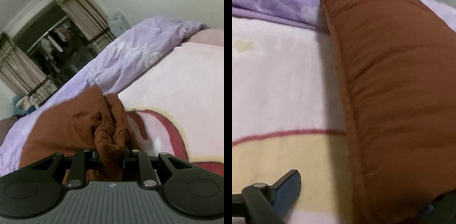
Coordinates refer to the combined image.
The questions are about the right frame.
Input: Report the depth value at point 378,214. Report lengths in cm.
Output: 11.5 cm
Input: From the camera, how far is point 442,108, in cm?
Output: 13.0 cm
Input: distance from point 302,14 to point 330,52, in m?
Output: 0.112 m
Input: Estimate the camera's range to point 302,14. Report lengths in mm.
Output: 383 mm
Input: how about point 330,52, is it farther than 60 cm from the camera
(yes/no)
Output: No
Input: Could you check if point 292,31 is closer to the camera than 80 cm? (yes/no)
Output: Yes
